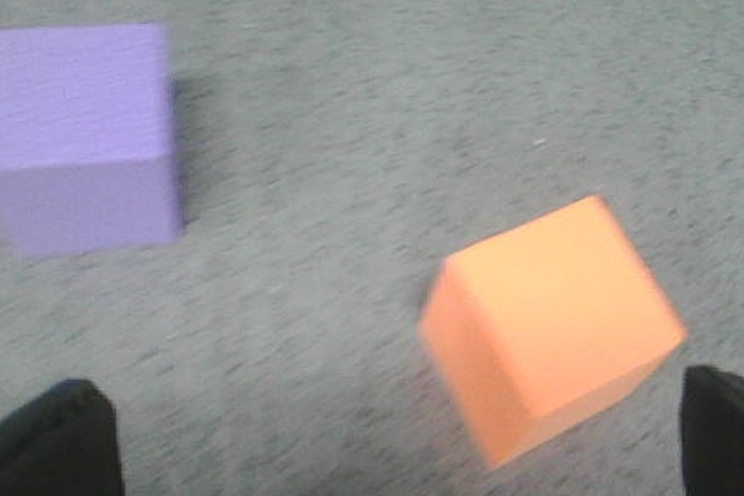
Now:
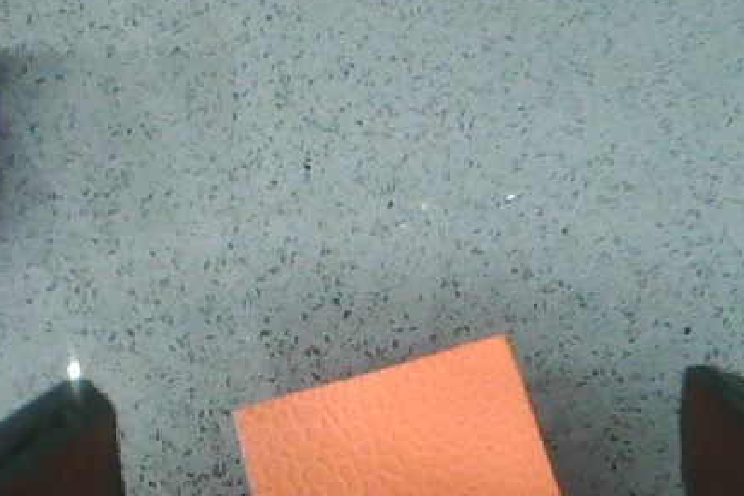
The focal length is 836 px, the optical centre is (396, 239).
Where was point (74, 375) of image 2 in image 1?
[275, 294]
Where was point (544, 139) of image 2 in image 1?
[560, 101]
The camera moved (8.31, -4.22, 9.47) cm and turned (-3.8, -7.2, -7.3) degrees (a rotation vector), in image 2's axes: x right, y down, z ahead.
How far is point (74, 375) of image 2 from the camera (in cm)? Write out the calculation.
Same point in image 1: (275, 294)
Lens distortion: small
Without the rotation = (275, 294) rotated by (3.8, 7.2, 7.3) degrees = (378, 229)
Parallax in x = 378 - 74 = 304 px
Pixels from centre = 378 - 396 = -18 px
Depth = (focal length * move right - pixels from centre * move ahead) / parallax = (836 * 8.31 - (-18) * 9.47) / 304 = (6947.16 - (-170.46)) / 304 = 7117.62 / 304 = 23.4 cm
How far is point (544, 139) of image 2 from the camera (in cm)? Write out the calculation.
Same point in image 1: (560, 101)
Lens distortion: small
Without the rotation = (560, 101) rotated by (3.8, 7.2, 7.3) degrees = (696, 68)
Parallax in x = 696 - 544 = 152 px
Pixels from centre = 696 - 396 = 300 px
Depth = (focal length * move right - pixels from centre * move ahead) / parallax = (836 * 8.31 - 300 * 9.47) / 152 = (6947.16 - 2841) / 152 = 4106.16 / 152 = 27.0 cm
